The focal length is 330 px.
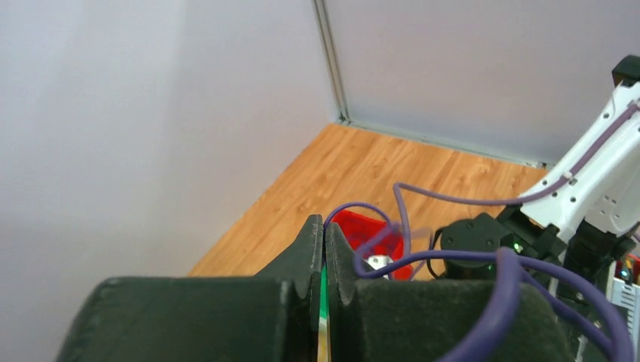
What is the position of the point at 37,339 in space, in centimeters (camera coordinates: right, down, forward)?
(-53.7, 28.9, 60.1)

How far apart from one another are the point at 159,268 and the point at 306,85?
65.3cm

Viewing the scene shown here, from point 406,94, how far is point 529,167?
39.6 centimetres

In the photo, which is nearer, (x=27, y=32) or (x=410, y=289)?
(x=410, y=289)

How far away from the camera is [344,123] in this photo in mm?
1184

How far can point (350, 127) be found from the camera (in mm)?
1117

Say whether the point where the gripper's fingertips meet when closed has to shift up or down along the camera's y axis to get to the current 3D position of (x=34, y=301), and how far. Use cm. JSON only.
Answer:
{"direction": "down", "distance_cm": 19.1}

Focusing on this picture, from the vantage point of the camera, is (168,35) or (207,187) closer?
(168,35)

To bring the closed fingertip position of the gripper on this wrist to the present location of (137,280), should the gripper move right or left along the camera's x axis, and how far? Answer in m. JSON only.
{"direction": "left", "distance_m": 0.020}

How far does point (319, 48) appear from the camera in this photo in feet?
3.314

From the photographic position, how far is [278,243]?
84.2 cm

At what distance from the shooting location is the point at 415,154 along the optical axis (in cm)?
95.6

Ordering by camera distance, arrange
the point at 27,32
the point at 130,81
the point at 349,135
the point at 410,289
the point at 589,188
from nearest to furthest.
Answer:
the point at 410,289 → the point at 589,188 → the point at 27,32 → the point at 130,81 → the point at 349,135

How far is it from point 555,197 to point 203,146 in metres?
0.694

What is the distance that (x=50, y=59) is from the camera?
503 millimetres

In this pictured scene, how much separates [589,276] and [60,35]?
99.2 cm

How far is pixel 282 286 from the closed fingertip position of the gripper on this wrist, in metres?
0.109

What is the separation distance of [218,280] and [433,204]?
83.3cm

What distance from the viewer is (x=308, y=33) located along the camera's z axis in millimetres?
953

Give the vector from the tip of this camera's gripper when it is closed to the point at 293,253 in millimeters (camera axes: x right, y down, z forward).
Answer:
(-9, 3, -49)

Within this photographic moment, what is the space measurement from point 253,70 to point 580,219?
74.1 cm

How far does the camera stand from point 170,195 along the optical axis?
0.740 metres

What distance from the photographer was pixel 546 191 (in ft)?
1.203

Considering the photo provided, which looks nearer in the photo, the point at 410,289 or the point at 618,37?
the point at 410,289

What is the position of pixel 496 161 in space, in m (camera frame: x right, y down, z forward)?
(0.458, -0.063, 0.871)

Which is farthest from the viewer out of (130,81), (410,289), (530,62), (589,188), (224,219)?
(224,219)

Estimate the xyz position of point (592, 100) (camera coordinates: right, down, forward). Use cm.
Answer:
(59.8, -18.8, 72.1)
